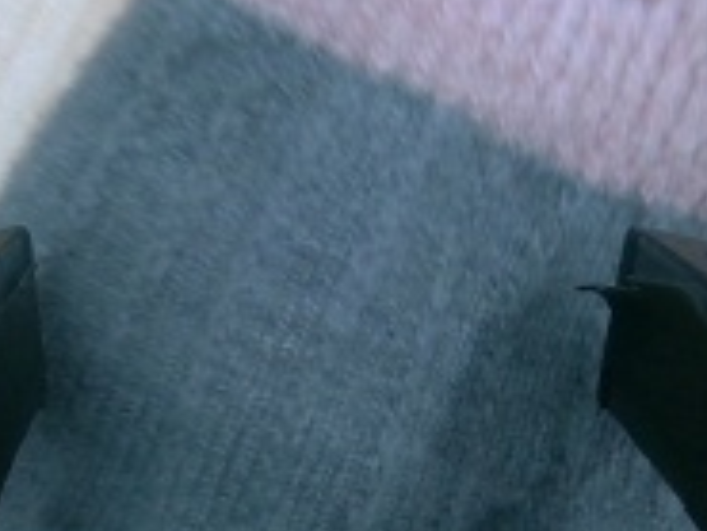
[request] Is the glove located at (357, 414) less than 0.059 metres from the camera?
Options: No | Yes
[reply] No
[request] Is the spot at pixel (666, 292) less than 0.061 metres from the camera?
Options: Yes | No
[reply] No
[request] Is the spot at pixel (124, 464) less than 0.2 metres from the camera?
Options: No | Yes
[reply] Yes
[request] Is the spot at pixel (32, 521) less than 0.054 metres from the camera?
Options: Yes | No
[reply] No
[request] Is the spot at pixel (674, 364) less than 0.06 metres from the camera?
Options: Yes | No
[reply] No
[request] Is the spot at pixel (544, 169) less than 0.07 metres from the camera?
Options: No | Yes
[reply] No
